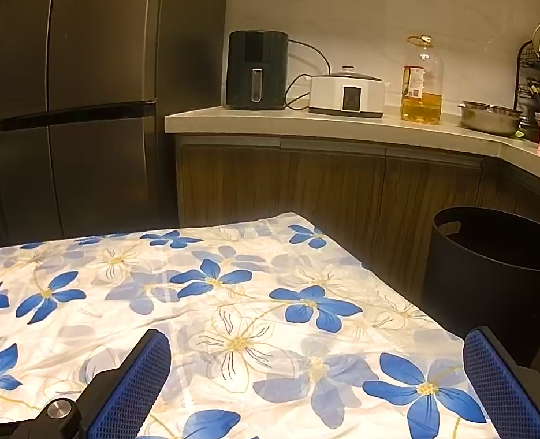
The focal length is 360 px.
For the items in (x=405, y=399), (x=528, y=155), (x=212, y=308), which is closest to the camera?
(x=405, y=399)

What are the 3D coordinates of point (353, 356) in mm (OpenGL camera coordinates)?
(75, -127, -307)

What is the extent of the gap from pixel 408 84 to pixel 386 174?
1.518 ft

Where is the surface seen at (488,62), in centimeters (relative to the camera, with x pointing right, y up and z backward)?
(94.0, 72.0, -125.3)

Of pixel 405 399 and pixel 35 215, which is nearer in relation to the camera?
pixel 405 399

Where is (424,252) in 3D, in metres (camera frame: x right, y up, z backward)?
(0.473, -0.099, -1.026)

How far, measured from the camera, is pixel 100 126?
90.3 cm

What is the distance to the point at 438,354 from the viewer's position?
305mm

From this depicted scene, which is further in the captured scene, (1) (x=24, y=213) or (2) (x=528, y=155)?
(1) (x=24, y=213)

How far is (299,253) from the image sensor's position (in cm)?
54.2

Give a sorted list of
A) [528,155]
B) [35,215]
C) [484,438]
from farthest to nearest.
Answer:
[35,215]
[528,155]
[484,438]

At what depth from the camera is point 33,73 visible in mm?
876

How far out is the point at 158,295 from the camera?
15.41 inches

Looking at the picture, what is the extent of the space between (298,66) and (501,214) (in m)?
1.14

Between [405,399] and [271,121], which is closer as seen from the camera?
[405,399]

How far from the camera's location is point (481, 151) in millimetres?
872

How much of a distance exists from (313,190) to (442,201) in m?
0.39

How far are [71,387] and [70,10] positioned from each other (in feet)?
3.34

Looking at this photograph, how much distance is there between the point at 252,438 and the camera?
0.735 feet

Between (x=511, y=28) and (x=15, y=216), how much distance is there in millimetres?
2180

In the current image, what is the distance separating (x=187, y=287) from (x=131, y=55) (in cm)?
71.3

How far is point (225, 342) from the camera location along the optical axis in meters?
0.32

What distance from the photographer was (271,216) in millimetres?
1064
